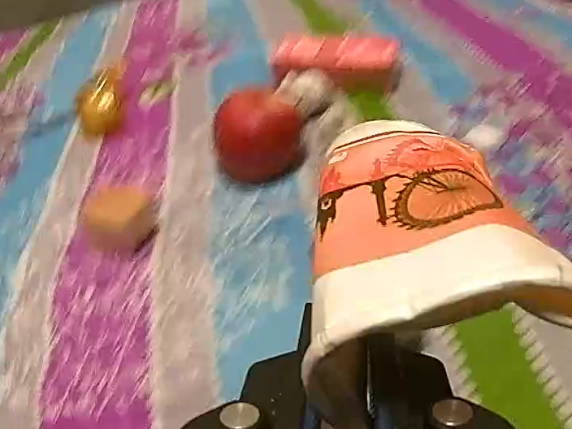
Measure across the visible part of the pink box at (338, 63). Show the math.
True size ≈ 13.5 cm
Edge pixels: (272, 63), (400, 63)
Apparent size = 400 − 272 = 128 px
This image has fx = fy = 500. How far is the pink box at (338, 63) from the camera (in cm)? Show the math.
Depth = focal length × true size / apparent size = 500 × 13.5 / 128 = 52.7 cm
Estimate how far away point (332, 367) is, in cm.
7.8
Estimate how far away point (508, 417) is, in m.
0.238
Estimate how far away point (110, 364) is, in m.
0.265
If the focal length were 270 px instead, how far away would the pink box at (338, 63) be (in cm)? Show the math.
Depth = focal length × true size / apparent size = 270 × 13.5 / 128 = 28.5 cm
